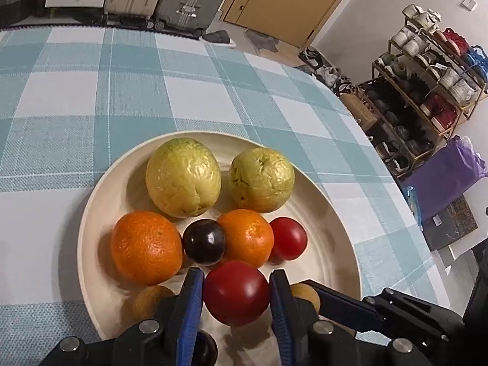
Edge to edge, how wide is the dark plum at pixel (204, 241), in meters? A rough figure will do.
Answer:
The real-world width of the dark plum at pixel (204, 241) is close to 0.02 meters.
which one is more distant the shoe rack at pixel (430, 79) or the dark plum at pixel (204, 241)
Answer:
Of the shoe rack at pixel (430, 79) and the dark plum at pixel (204, 241), the one sitting further away is the shoe rack.
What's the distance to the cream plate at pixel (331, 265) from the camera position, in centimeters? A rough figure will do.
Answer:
Seen from the camera, the cream plate at pixel (331, 265) lies at a depth of 20 centimeters.
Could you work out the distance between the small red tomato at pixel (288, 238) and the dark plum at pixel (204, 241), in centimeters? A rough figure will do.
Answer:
The segment joining the small red tomato at pixel (288, 238) and the dark plum at pixel (204, 241) has a length of 7 centimeters.
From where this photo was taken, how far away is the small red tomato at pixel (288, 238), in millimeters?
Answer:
The small red tomato at pixel (288, 238) appears at a camera distance of 176 millimeters.
